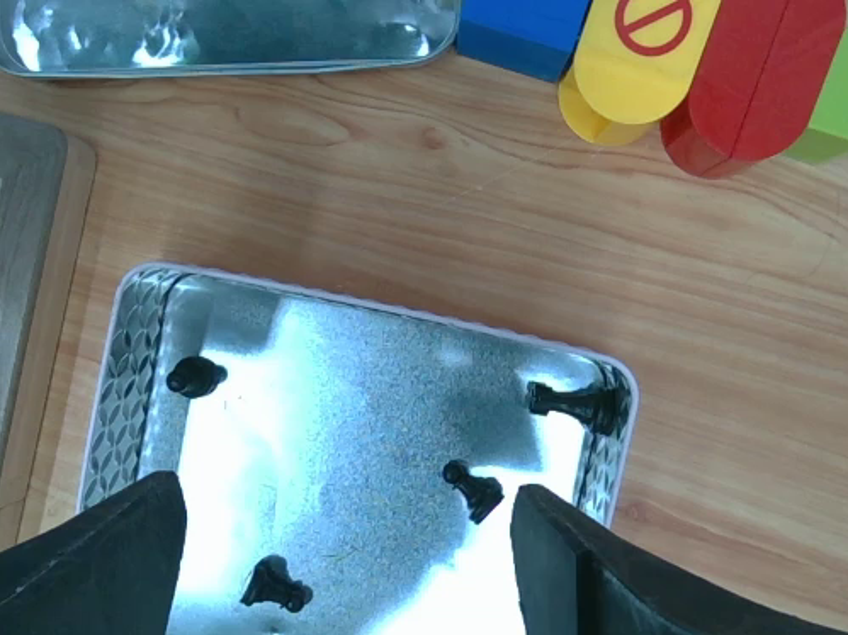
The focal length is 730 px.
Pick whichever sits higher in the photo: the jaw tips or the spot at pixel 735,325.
The spot at pixel 735,325.
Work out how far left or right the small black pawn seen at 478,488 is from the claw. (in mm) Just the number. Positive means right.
45
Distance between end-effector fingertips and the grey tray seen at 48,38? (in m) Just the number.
0.233
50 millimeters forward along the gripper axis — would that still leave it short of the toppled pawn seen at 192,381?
Yes.
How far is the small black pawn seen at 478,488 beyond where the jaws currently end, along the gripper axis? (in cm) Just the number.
7.1
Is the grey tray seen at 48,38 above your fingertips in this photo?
Yes.
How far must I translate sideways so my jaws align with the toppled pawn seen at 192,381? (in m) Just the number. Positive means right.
-0.061
